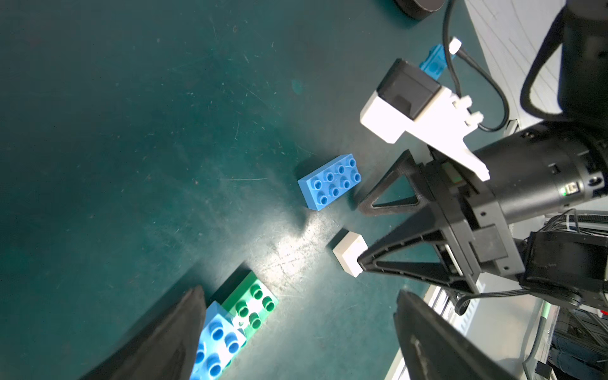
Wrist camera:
How broad is the blue brick located at [336, 177]? 0.035 metres
Calculate the distance from the green building block located at [250, 304] to the blue brick located at [336, 177]. 0.136 metres
Which of the blue brick located at [336, 177] and the green building block is at the front, depth-wise? the green building block
